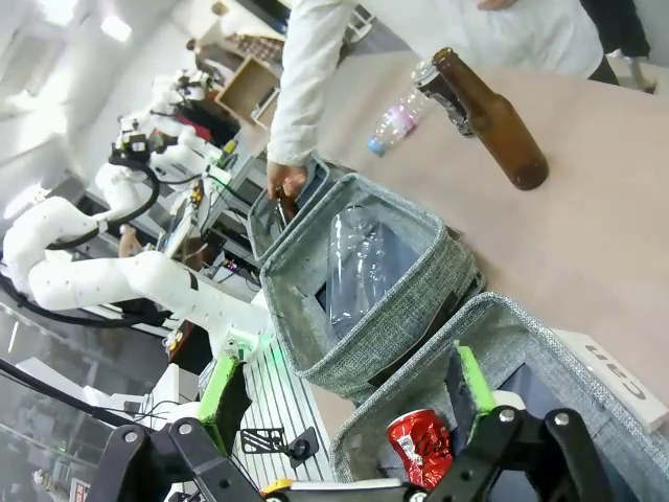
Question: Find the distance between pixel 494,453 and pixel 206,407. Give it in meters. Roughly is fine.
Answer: 0.08 meters

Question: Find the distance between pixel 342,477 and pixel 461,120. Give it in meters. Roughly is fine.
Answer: 0.49 meters

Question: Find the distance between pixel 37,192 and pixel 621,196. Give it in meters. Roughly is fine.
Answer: 4.69 meters

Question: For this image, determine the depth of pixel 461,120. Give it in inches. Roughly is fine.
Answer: 21 inches

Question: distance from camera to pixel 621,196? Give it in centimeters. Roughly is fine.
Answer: 31 centimeters

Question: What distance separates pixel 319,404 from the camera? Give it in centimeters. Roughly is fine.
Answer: 50 centimeters

